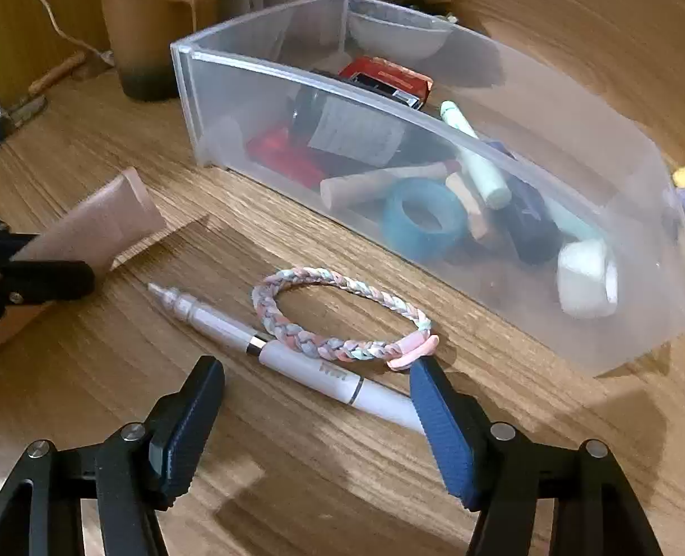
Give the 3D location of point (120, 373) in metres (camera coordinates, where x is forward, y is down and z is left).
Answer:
(0.117, 0.040, 0.090)

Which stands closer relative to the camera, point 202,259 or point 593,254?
point 593,254

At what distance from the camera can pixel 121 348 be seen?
0.123 m

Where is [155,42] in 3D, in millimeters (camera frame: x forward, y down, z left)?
(176, -168, 128)

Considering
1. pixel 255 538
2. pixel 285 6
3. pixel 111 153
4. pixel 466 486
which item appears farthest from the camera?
pixel 111 153

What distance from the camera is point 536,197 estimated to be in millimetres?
96

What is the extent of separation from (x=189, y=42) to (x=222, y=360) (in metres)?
0.144

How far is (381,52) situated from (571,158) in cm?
16.5

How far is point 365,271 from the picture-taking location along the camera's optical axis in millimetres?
159

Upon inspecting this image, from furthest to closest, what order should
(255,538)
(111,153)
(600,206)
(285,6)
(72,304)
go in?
(600,206)
(111,153)
(285,6)
(72,304)
(255,538)

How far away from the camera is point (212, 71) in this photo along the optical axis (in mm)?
122

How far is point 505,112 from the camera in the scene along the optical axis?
0.213m

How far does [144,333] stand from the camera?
0.128 metres

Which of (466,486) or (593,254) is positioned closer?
(466,486)

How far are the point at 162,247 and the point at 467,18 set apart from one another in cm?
35.2

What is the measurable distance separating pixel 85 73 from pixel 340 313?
39.1 centimetres

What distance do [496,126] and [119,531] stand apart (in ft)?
0.955

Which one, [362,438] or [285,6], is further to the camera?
[285,6]

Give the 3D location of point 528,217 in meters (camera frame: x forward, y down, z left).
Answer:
(0.104, -0.020, -0.063)

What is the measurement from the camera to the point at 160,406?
7.9 cm

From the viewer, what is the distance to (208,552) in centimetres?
8.7

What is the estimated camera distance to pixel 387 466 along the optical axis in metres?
0.114

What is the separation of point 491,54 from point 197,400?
0.836ft
